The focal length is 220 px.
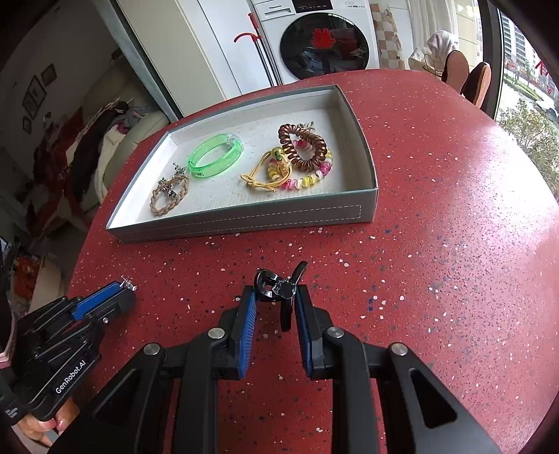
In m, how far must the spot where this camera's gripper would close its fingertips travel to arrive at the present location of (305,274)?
0.030

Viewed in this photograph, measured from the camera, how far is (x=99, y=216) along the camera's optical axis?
0.321m

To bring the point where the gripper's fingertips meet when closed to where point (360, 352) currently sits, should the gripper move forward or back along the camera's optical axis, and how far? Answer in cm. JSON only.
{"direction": "back", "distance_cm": 6.7}

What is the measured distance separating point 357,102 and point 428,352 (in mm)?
315

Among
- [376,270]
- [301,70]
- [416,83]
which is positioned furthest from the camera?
[301,70]

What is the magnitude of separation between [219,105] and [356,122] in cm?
35.3

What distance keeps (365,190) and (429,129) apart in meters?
0.181

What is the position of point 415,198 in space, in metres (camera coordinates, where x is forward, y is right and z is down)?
(0.149, 0.118, -0.033)

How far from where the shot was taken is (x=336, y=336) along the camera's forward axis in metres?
0.072

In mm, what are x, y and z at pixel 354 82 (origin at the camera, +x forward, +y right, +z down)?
(297, 148, -285)

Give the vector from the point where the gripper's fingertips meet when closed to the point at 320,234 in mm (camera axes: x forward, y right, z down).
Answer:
(30, 34, -40)

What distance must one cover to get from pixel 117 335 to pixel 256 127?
1.022 feet

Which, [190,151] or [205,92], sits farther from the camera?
[205,92]

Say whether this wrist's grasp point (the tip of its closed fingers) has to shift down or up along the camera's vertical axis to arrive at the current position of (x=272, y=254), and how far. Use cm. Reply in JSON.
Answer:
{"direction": "up", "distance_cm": 2.4}

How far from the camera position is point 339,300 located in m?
0.130

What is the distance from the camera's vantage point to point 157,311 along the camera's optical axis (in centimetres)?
16.6

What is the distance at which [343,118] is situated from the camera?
0.731ft

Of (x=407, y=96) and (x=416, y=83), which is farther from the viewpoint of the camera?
(x=416, y=83)

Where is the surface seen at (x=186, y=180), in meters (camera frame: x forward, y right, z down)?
(0.233, -0.103, -0.069)

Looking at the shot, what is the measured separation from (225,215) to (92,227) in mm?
356

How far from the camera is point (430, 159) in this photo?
164 millimetres

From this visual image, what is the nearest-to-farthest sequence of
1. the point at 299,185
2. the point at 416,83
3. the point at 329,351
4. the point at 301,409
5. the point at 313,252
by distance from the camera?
the point at 329,351, the point at 301,409, the point at 313,252, the point at 299,185, the point at 416,83

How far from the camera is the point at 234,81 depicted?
100.8cm

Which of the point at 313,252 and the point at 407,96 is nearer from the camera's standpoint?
the point at 313,252

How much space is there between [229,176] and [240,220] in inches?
3.36

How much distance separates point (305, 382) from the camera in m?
0.108

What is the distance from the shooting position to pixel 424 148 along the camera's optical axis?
173 millimetres
